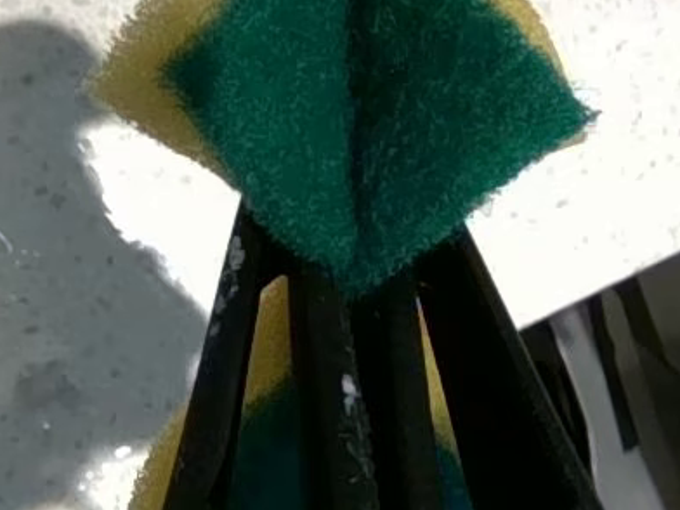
more remote of pixel 56,189 and pixel 661,16: Pixel 661,16.
pixel 33,160 depth value: 0.302 m.
pixel 68,9 distance from lens: 0.306 m.
sensor-to-pixel 47,460 distance: 0.298 m.
